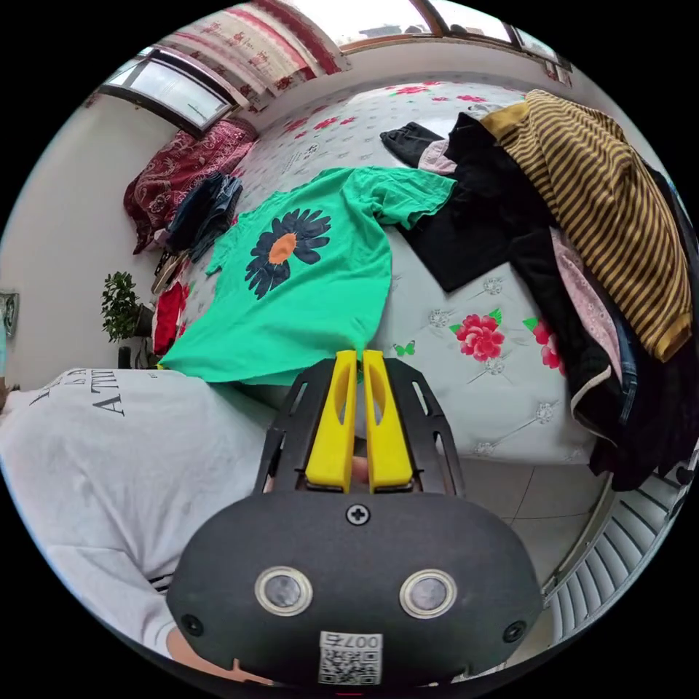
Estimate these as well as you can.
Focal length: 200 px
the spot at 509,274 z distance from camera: 317 millimeters
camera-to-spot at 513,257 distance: 301 millimeters
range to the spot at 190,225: 748 millimeters
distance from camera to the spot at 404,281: 405 millimeters
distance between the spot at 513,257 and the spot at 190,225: 1357 millimeters
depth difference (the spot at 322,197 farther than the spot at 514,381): 258 millimeters
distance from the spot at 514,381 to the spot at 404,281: 290 millimeters
